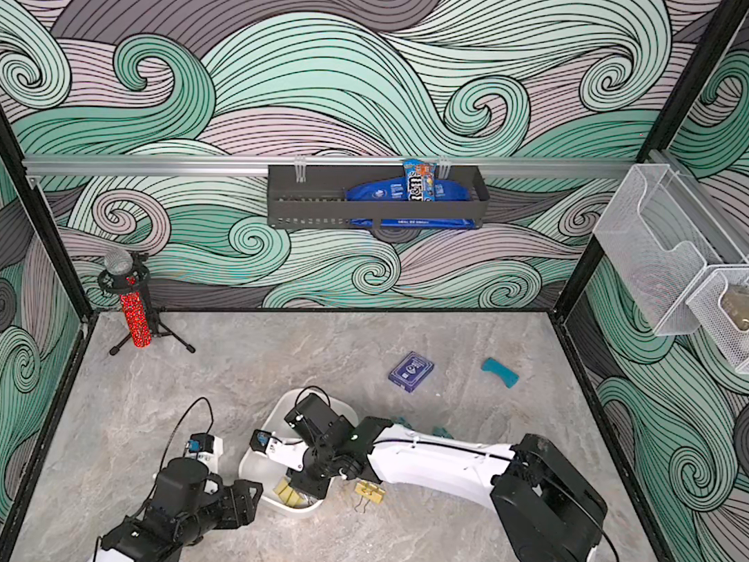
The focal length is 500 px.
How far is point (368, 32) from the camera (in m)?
0.810
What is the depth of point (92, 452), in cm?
99.1
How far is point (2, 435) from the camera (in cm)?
94.8
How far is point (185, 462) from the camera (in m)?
0.690
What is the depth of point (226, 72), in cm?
86.4
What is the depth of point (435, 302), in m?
1.267
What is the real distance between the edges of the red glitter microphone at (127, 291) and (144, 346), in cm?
13.2
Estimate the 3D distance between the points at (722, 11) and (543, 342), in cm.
65.3
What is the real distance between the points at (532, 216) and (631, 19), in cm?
37.4
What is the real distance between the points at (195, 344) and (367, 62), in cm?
67.3
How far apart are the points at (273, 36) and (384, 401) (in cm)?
70.5
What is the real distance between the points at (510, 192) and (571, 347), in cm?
44.6
